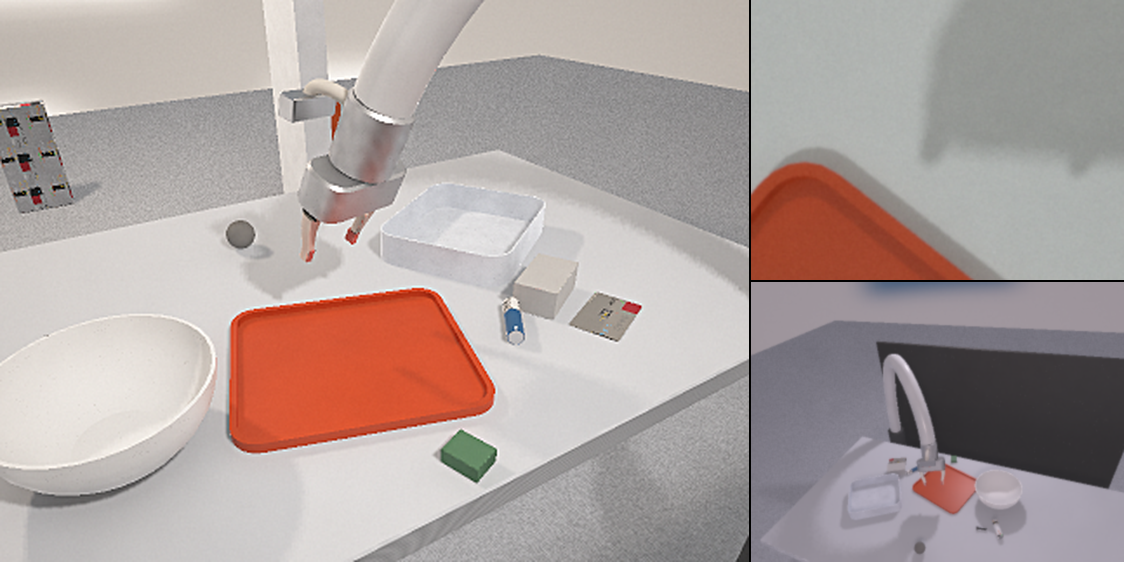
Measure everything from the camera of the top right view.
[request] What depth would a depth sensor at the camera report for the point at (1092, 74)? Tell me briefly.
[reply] Approximately 228 mm.
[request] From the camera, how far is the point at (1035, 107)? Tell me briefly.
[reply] Maybe 226 mm.
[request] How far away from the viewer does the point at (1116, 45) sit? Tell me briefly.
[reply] 231 mm or so.
